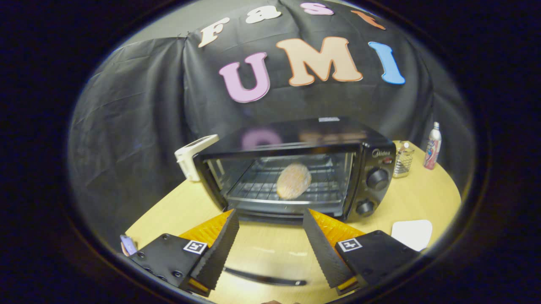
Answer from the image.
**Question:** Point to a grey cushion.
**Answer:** There isn't a grey cushion in this view.

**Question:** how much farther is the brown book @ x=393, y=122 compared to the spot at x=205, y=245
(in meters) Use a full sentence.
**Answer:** The camera can't see the brown book from here.

**Question:** How far from the camera would you say the toaster oven @ x=296, y=169 is in meters? Use a full sentence.
**Answer:** The range from the camera to the toaster oven @ x=296, y=169 is 0.246 m.

**Question:** The spot at x=326, y=90 further away than the spot at x=360, y=216? Reply YES or NO.
**Answer:** YES

